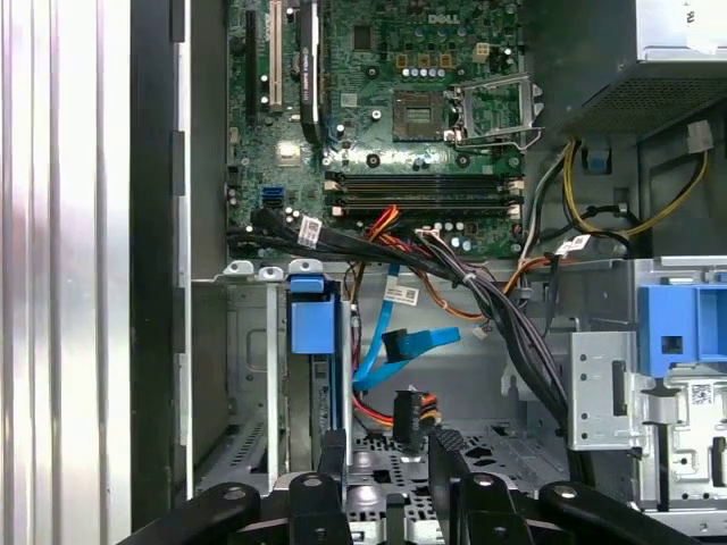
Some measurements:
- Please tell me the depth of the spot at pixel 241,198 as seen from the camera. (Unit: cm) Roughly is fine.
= 37
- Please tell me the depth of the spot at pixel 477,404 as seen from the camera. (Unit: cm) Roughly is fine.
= 39
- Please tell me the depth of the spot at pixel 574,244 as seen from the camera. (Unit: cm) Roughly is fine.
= 30
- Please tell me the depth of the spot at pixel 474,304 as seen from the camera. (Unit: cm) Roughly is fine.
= 39
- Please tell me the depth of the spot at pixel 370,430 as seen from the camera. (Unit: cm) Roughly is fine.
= 38
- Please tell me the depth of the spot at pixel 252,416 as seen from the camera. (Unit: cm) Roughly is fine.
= 38
